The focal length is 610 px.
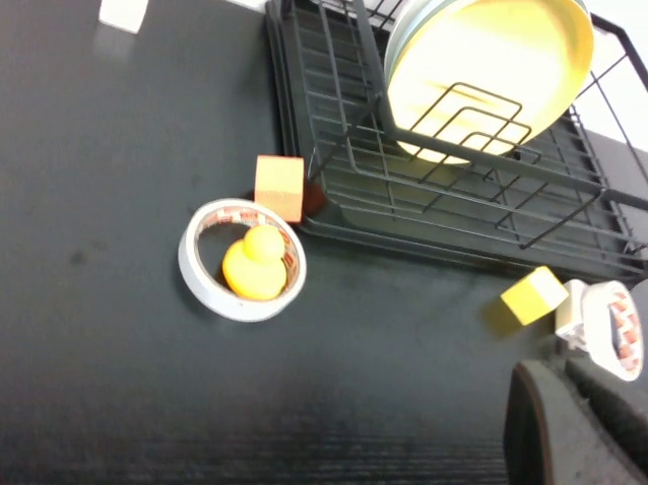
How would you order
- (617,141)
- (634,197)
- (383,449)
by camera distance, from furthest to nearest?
(617,141) → (634,197) → (383,449)

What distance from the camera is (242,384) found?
0.398m

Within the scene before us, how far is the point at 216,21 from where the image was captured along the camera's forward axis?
601 millimetres

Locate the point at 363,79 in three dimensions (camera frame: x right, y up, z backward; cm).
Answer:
(4.0, 16.8, -63.8)

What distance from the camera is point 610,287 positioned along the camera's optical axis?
23.49 inches

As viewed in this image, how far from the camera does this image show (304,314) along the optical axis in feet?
1.494

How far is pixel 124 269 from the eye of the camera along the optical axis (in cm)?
40.3

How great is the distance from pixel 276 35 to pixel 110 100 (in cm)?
20.2

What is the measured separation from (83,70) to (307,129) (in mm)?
183

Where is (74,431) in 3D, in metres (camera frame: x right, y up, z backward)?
(-0.135, -0.103, -0.333)

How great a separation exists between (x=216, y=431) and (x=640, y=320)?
0.503 meters

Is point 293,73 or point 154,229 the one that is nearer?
point 154,229

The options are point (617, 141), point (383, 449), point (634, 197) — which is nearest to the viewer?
point (383, 449)

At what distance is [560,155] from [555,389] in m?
0.736

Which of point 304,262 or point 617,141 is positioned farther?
point 617,141

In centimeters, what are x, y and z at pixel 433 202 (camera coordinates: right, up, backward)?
(9.5, 3.5, -53.5)

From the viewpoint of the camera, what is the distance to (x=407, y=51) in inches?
20.82

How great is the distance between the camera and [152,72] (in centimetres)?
51.9

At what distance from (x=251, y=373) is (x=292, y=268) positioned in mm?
90

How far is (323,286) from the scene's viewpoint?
48.0 centimetres

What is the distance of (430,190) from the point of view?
0.567 metres

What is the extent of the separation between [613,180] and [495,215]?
1.014 feet

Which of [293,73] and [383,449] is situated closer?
[383,449]
